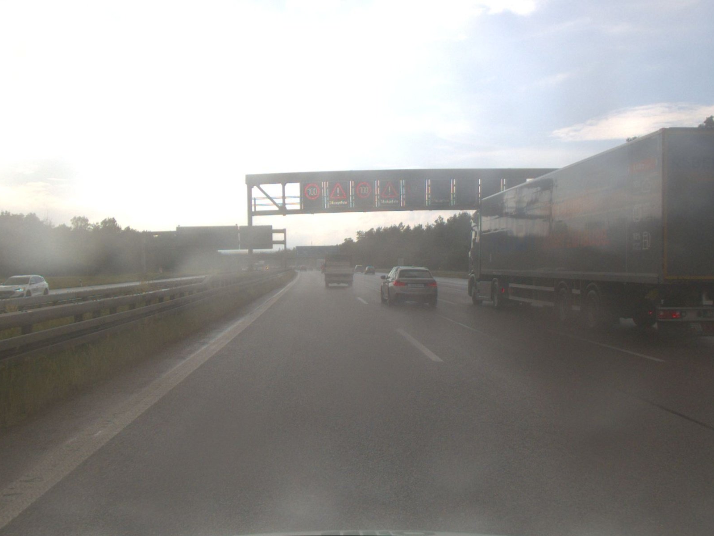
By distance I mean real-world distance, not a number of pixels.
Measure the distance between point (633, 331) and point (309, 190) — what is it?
4151 centimetres

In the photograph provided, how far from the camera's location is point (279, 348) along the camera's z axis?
13.1 meters

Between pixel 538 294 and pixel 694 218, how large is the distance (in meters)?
13.3

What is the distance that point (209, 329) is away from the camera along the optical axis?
55.9ft

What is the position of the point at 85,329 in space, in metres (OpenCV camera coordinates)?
(-3.92, 0.85, 10.33)

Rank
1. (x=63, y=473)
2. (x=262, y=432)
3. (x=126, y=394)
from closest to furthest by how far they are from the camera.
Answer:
1. (x=63, y=473)
2. (x=262, y=432)
3. (x=126, y=394)

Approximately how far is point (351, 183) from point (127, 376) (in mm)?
44061

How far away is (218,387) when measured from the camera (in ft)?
29.3

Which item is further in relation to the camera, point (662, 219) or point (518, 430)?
point (662, 219)

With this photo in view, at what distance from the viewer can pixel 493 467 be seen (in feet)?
18.2

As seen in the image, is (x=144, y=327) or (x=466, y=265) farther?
(x=466, y=265)

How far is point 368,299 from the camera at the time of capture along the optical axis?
2560 cm

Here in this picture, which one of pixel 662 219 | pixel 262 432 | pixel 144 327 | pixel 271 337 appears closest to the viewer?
pixel 262 432

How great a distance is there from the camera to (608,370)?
35.3ft

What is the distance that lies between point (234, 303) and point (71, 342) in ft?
50.5

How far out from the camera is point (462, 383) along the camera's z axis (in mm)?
9303

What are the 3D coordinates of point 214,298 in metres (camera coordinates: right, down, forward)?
(-4.61, 0.95, 23.30)

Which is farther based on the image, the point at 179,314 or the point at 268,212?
the point at 268,212

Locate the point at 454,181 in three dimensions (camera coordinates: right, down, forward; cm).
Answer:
(724, -615, 5367)

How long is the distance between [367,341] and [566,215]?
7.48m

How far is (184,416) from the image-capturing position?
720 centimetres

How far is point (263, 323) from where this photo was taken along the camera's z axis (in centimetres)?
1861

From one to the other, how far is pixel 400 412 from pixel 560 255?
13302mm
